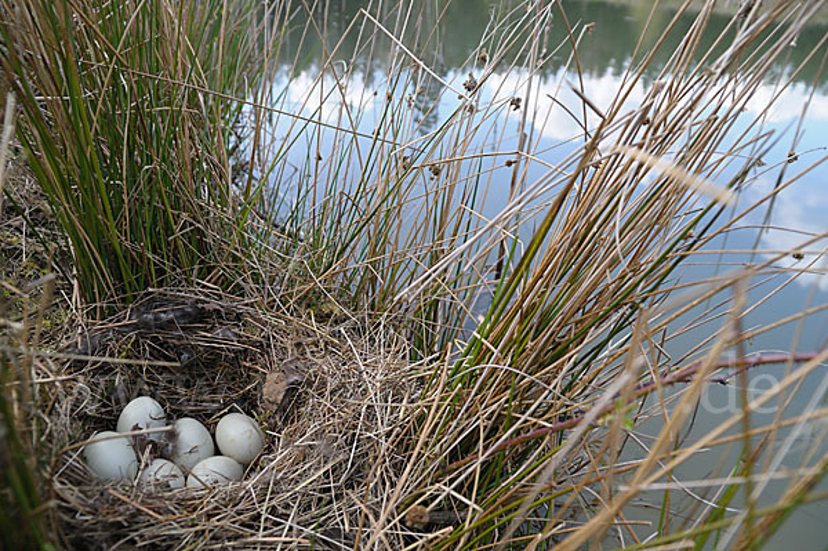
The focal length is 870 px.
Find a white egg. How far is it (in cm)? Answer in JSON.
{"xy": [214, 472], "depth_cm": 84.5}
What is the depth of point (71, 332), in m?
0.90
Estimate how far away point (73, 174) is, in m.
0.86
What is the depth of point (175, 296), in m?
0.99
